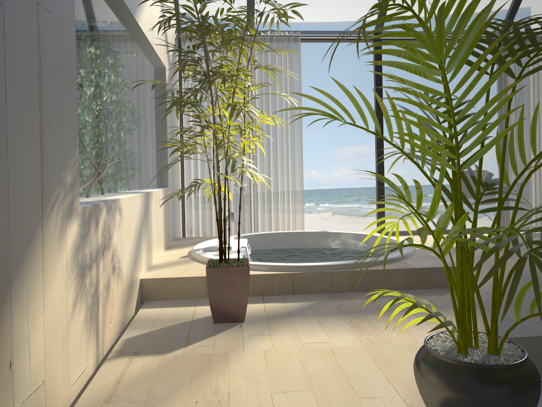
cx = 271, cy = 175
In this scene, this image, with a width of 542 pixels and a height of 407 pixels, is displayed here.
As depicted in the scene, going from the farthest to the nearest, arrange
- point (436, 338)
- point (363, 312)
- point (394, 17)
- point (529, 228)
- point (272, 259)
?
point (529, 228) → point (272, 259) → point (363, 312) → point (436, 338) → point (394, 17)

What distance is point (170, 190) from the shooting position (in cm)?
392

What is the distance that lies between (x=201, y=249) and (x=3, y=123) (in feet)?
7.84

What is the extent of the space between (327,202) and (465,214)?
1433 centimetres

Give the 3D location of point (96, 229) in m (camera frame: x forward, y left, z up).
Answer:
(1.77, 0.66, -0.20)

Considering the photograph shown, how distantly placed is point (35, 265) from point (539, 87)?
5239mm

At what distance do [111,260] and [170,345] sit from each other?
43 cm

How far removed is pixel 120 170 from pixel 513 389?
1.93 m

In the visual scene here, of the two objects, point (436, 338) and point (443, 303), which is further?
point (443, 303)

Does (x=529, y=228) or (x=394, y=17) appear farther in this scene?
(x=529, y=228)

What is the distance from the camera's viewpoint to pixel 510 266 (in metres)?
3.27

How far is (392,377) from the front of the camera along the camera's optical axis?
1567 millimetres

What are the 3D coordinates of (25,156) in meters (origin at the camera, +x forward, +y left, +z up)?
(1.18, 0.62, 0.05)

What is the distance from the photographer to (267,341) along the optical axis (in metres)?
1.93

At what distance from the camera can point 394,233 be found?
492cm

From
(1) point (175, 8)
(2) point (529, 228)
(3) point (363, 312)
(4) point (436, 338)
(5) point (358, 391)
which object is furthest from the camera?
(2) point (529, 228)

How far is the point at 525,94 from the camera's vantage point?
4.94m

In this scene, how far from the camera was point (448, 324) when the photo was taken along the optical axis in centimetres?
111

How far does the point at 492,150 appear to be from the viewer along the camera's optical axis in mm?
14518

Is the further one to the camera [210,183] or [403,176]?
[403,176]

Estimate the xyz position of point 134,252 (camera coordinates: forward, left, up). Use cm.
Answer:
(245, 71, -40)

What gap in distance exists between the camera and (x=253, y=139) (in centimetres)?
224

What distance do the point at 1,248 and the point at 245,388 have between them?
869mm
